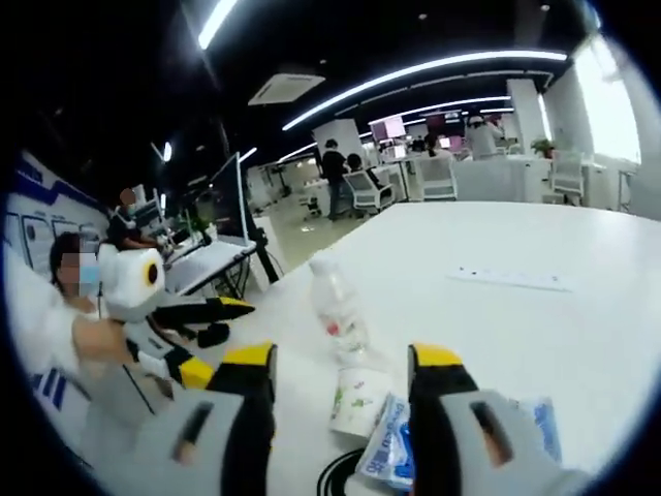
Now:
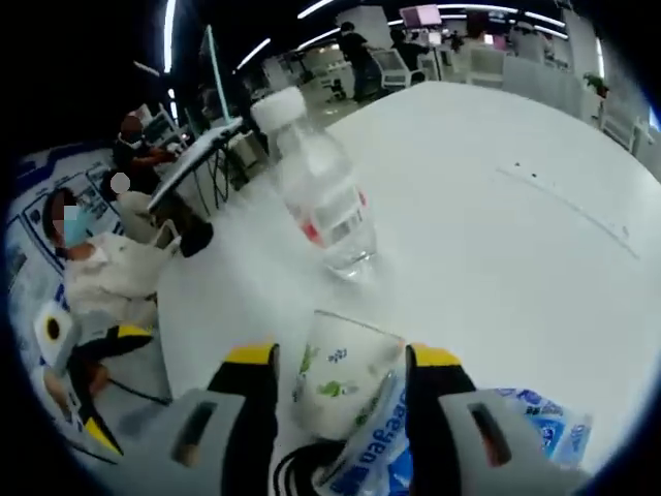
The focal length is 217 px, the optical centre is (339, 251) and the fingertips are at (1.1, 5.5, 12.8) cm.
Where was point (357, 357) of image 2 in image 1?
[370, 385]
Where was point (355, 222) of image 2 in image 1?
[357, 323]
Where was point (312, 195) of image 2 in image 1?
[337, 310]
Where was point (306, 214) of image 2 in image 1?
[332, 319]
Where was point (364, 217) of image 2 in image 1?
[360, 321]
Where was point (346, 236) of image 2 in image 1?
[353, 330]
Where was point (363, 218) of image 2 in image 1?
[359, 321]
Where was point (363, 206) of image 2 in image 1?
[359, 314]
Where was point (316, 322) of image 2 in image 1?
[342, 375]
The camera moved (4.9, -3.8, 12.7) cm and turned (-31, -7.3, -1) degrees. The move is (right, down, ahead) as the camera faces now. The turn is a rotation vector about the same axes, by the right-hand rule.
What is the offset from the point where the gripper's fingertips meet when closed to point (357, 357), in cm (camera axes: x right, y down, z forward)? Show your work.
Same point in image 1: (370, 385)
Lens distortion: too large to triangulate
Depth ≈ 11.2 cm
Right of the camera ≈ 1.0 cm
Down from the camera ≈ 6.0 cm
Offset = (right, down, depth) − fingertips = (1.0, 6.0, 11.2) − (1.1, 5.5, 12.8) = (-0.1, 0.5, -1.6) cm
Between the fingers? yes
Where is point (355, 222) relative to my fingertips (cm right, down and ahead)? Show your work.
Same point in image 1: (357, 323)
Lens distortion: small
With the camera's turn undone = (357, 323) rotated by (31, 7.3, 1) degrees = (385, 203)
Parallax in x = 385 − 355 = 30 px
Pixels from centre = 385 − 339 = 46 px
Depth = (focal length × move right − pixels from centre × move ahead) / parallax = (217 × 4.9 − 46 × 12.7) / 30 = (1063.3 − 584.2) / 30 = 479.1 / 30 = 16.0 cm
Right of the camera = (x − centre x) × depth / focal length = (355 − 339) × 16.0 / 217 = 1.2 cm
Down from the camera = (y − centre y) × depth / focal length = (222 − 251) × 16.0 / 217 = -2.1 cm
Offset = (right, down, depth) − fingertips = (1.2, -2.1, 16.0) − (1.1, 5.5, 12.8) = (0.1, -7.6, 3.2) cm
Between the fingers? no
